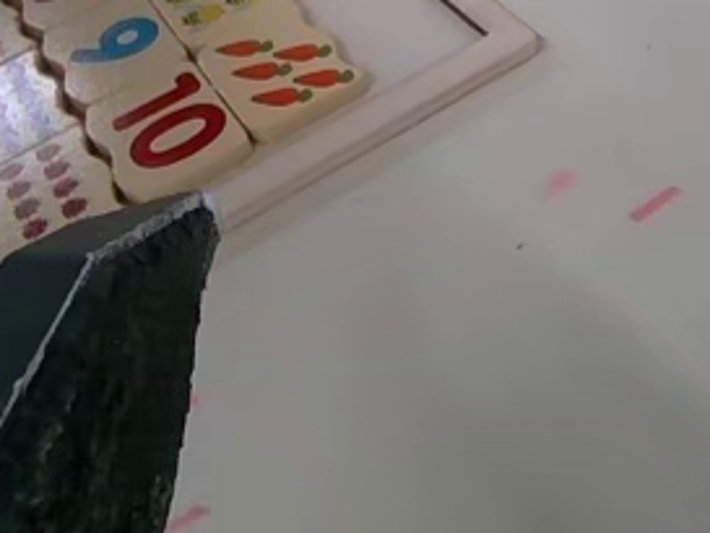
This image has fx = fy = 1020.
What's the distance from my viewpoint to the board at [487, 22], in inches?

9 in

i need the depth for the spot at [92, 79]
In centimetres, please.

24 cm

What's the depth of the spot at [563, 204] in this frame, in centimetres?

19 cm

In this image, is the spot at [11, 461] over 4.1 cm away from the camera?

Yes

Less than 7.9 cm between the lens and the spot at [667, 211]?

No

